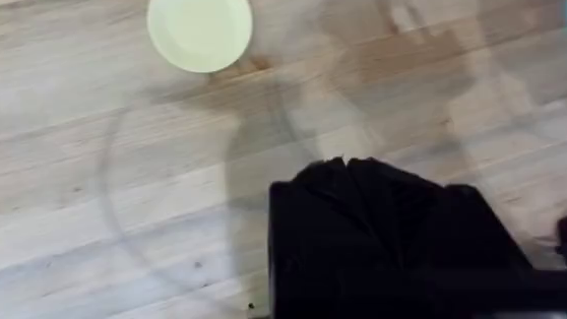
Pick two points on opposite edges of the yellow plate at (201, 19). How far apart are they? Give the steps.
Actual span ≈ 11.8 cm
Opposite edges: (146, 11), (252, 29)
Span in pixels = √((252 − 146)² + (29 − 11)²) = 108 px
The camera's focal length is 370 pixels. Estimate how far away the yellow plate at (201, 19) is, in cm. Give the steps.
Depth = focal length × actual span ÷ span in pixels = 370 × 11.8 ÷ 108 = 40.4 cm
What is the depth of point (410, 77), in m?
0.46
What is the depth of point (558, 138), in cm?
48.4
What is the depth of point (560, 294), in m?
0.10
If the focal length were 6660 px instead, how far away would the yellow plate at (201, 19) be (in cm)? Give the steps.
Depth = focal length × actual span ÷ span in pixels = 6660 × 11.8 ÷ 108 = 727.7 cm
